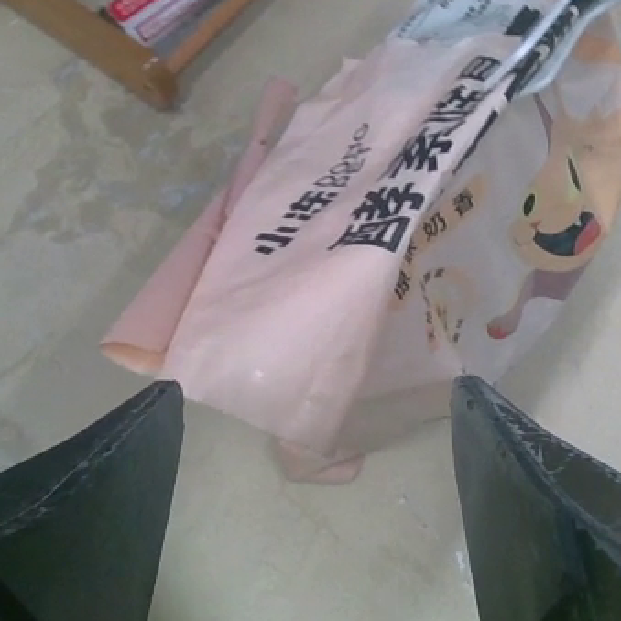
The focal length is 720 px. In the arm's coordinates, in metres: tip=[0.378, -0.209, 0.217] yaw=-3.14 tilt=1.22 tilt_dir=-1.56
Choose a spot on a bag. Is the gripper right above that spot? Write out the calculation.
Bag: pixel (444, 237)
Going straight down, the gripper lands at: (317, 411)
Error right in the image: about 0.037 m
Error up in the image: about 0.062 m
Image right, in the arm's axes = (cos(yaw), sin(yaw)) = (cos(-3.14), sin(-3.14)) = (-1.000, -0.002)
Image up, in the arm's axes = (-sin(yaw), cos(yaw)) = (0.002, -1.000)
Move = error right * image right + error up * image up = 0.037 * (-1.000, -0.002) + 0.062 * (0.002, -1.000) = (-0.037, -0.062) m
Goal = tip + move = (0.378, -0.209) + (-0.037, -0.062) = (0.341, -0.271) m
Distance to move = sqrt((-0.037)^2 + (-0.062)^2) = 0.072 m
Lined up (within 0.02 m)? 0.072 >= 0.02, so no
